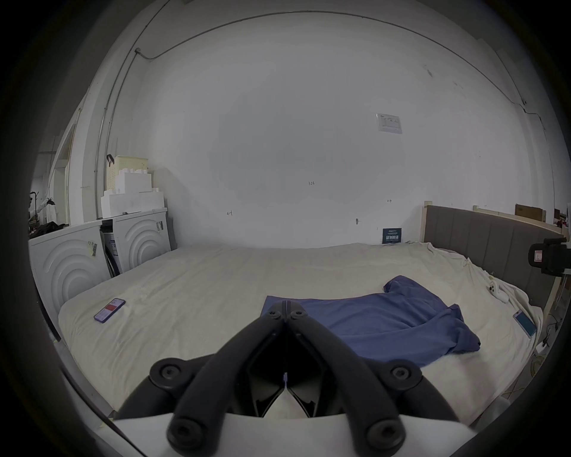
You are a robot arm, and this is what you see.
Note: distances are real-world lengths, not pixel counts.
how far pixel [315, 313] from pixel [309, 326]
roughly 0.450 metres
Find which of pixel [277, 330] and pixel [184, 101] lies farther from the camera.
pixel [184, 101]
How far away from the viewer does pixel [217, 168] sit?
roughly 1.212 metres
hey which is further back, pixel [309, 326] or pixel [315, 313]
pixel [315, 313]
